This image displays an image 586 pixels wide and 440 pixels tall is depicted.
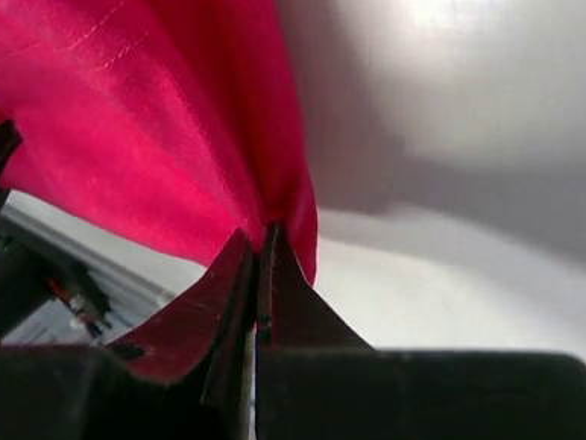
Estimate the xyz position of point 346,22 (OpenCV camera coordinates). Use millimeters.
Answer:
(11, -41, 122)

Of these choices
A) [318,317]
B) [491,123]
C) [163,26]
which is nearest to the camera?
[318,317]

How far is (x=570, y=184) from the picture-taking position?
0.375ft

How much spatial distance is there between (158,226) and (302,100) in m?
0.079

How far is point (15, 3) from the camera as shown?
0.147m

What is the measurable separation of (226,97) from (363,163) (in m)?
0.038

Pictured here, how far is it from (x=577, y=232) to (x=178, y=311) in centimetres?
8.1

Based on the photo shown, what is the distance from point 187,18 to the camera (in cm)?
13.6

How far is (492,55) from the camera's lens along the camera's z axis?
10.5 centimetres

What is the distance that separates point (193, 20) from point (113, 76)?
2.6 centimetres

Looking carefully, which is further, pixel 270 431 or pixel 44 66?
pixel 44 66

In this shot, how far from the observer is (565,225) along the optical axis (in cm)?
12.2

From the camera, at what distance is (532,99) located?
0.106 meters

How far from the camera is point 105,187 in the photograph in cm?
21.7

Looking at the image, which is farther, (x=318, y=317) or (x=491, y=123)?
(x=491, y=123)

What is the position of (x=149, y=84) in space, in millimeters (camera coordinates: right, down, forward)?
(-35, -33, 143)

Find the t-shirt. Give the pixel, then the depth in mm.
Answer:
(120, 62), 143 mm

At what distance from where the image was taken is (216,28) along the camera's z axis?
13.6cm
